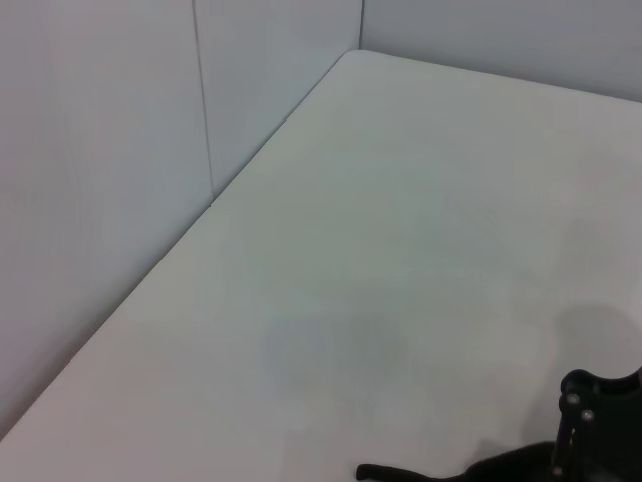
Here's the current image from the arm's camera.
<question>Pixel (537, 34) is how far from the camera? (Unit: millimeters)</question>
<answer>758 millimeters</answer>
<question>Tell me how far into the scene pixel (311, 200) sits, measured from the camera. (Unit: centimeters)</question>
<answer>58.8 centimeters</answer>
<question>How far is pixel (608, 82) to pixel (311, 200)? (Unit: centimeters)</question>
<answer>43.6 centimeters</answer>
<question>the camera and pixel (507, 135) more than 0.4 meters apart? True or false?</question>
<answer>true</answer>
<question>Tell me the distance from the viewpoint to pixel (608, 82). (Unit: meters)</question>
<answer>0.763 meters</answer>
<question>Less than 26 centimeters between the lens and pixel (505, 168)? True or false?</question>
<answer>false</answer>
